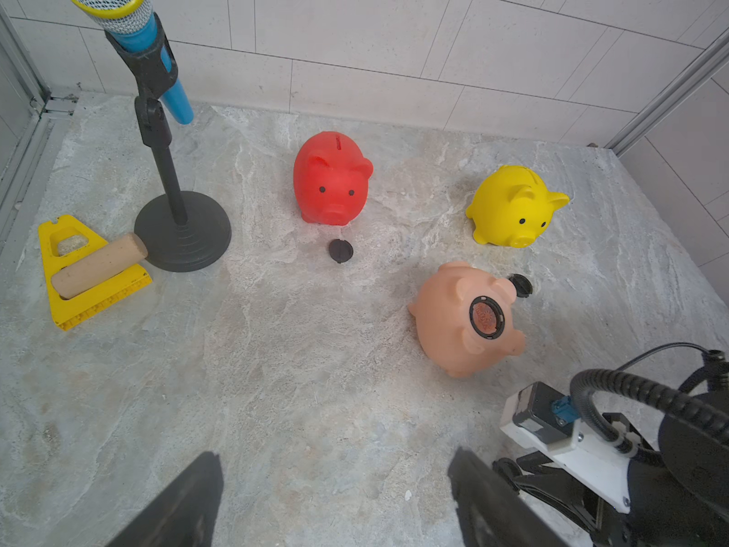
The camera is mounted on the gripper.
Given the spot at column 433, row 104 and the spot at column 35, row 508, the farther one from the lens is the spot at column 433, row 104.
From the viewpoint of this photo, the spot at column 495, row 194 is 47.7 centimetres away.
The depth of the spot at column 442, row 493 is 31.2 centimetres.
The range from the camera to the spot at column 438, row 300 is 35.2 centimetres.
